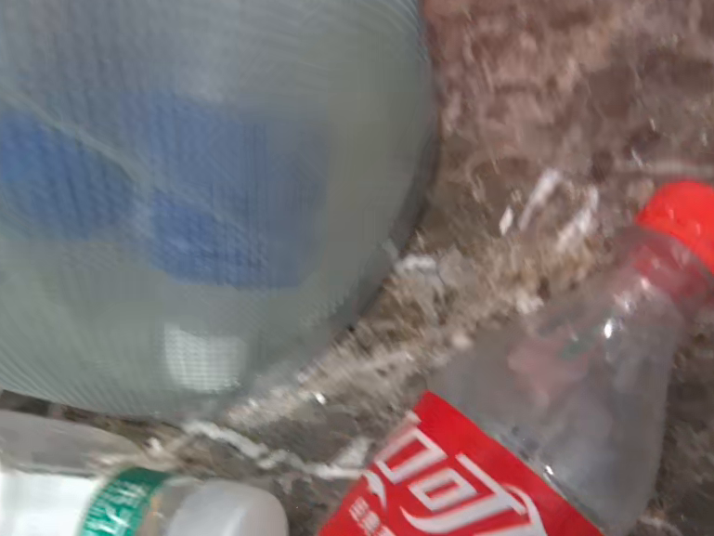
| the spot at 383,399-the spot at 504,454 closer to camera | the spot at 504,454 |
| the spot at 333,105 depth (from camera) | 7.4 inches |
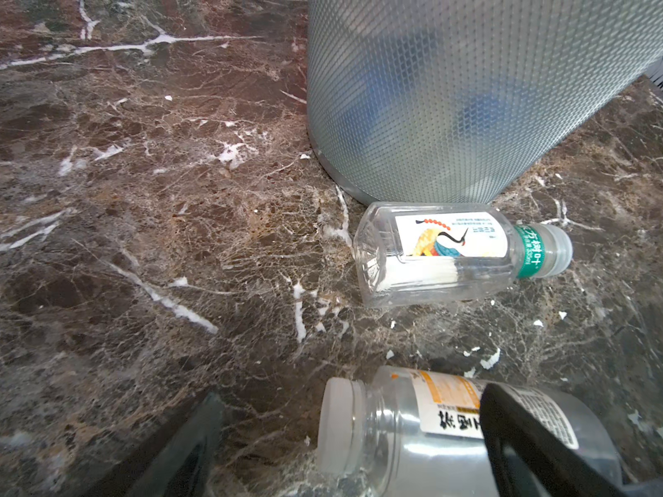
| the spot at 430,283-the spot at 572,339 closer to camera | the spot at 430,283 |
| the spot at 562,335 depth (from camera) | 8.7 inches |
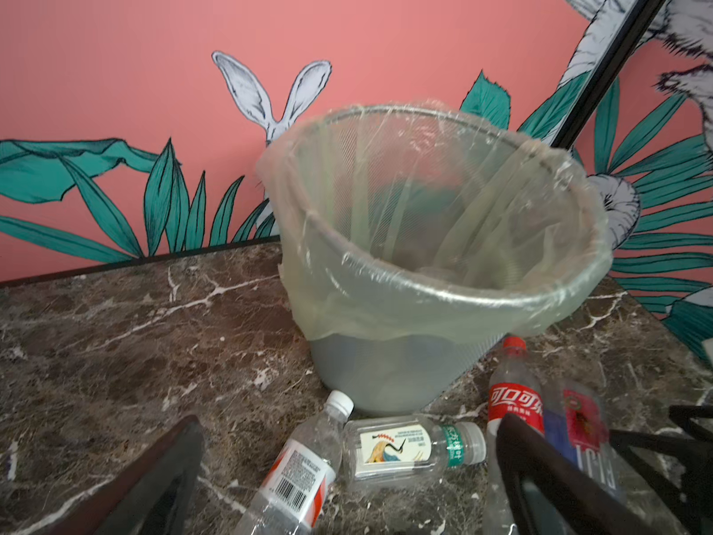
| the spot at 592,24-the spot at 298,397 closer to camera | the spot at 298,397 |
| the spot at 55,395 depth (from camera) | 14.3 inches |
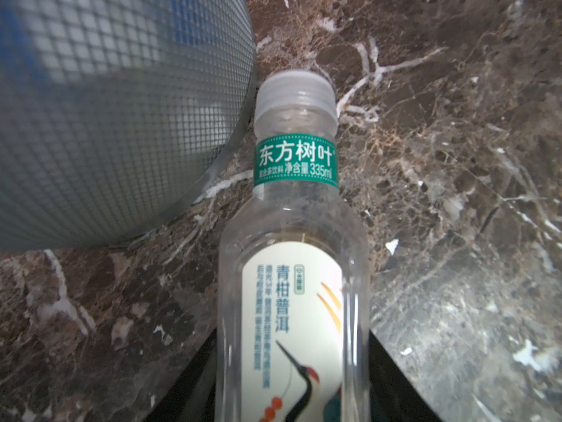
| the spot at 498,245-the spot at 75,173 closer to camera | the spot at 75,173 |
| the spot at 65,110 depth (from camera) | 2.6 inches |
